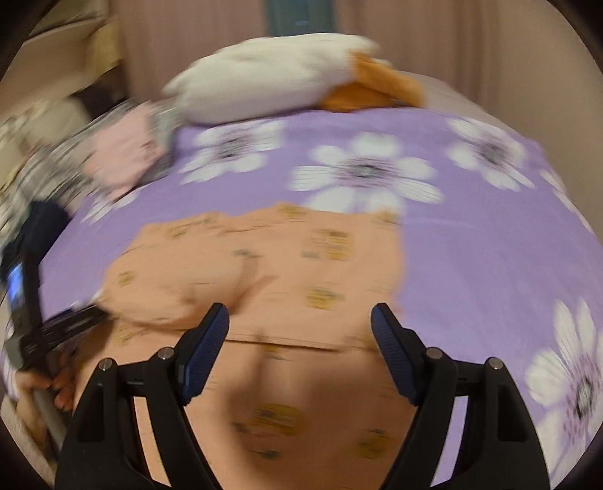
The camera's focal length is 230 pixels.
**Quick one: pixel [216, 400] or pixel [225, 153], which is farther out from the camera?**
pixel [225, 153]

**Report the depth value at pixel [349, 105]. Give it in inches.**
about 16.7 inches

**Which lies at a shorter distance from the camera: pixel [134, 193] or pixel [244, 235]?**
pixel [244, 235]

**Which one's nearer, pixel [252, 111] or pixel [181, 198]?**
pixel [181, 198]

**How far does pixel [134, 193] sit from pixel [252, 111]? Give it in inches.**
about 13.3 inches

